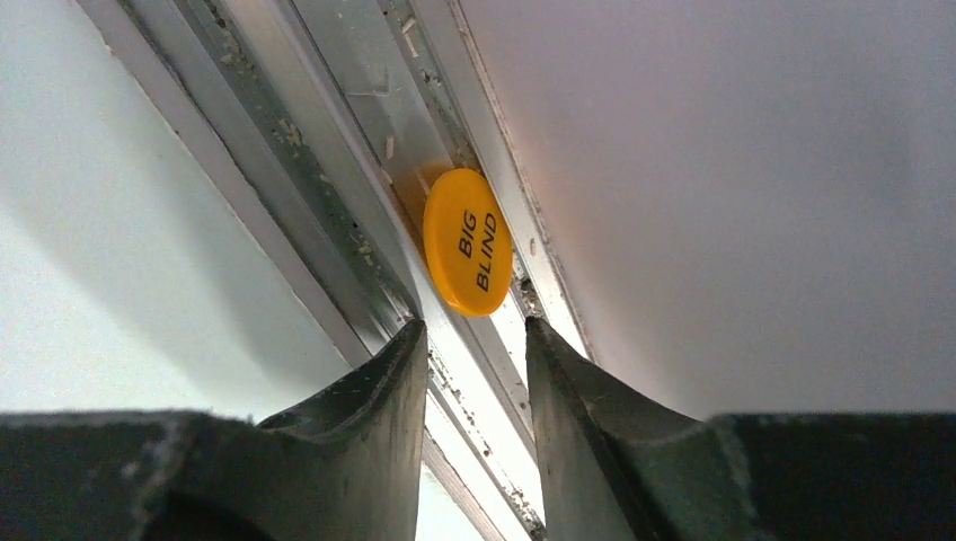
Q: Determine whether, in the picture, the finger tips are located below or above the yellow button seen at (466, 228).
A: below
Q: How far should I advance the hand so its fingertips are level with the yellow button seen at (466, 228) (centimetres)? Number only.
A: 2.7
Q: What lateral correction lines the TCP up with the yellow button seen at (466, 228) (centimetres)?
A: left: 0.5
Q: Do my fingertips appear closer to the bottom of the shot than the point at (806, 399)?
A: no
